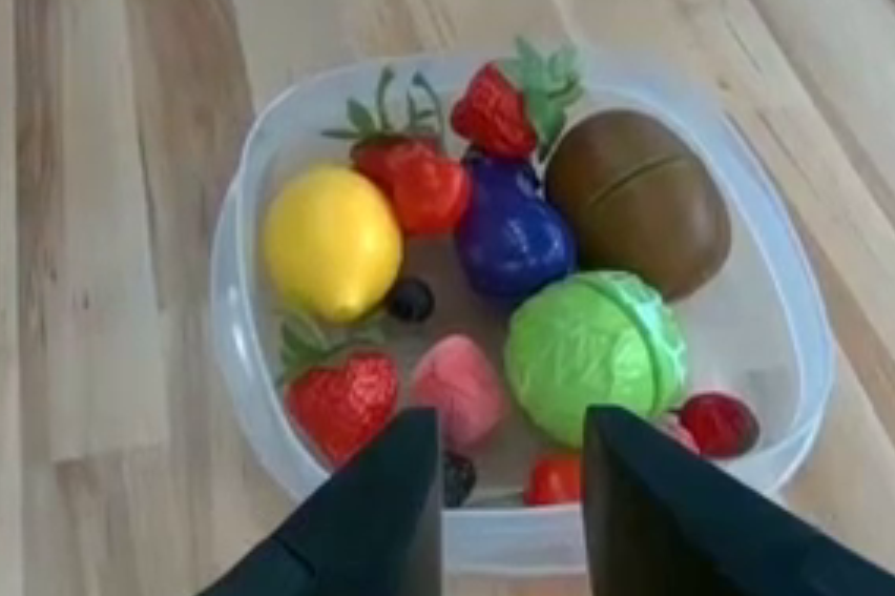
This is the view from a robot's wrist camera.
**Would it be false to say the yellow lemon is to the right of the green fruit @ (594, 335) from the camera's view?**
yes

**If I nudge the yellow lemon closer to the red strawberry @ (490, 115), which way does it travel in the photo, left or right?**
right

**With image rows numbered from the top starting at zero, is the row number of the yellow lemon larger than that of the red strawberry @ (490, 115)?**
yes

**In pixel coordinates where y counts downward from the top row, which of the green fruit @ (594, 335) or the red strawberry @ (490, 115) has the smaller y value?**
the red strawberry

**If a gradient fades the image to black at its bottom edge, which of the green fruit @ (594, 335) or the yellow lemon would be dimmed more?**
the green fruit

